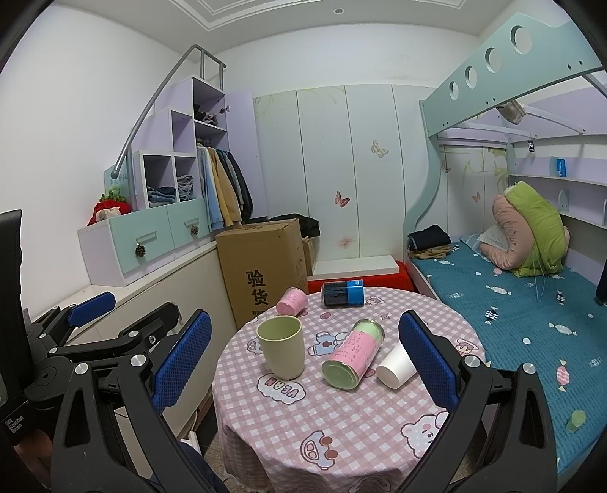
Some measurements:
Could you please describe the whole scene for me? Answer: This is a bedroom with a round table covered in a pink and white checked cloth, with several cups and cylindrical containers on it. To the right is a bed with teal bedding under a pale green frame, and to the left are purple and green cabinets with clothes hanging in an open wardrobe. Black gripper arms with blue pads reach in from the edges of the view.
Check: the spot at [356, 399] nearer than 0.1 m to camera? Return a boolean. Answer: false
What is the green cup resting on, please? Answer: The round table
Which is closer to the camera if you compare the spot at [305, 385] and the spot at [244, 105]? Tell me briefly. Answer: Looks like the spot at [305, 385].
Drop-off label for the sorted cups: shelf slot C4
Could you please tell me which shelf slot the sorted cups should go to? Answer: The sorted cups should go to shelf slot C4.
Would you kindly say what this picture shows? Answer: It shows a gripper's view of a bedroom, with cups and containers on a cloth-covered table beside a bed and some cabinets.
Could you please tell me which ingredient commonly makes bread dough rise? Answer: Yeast
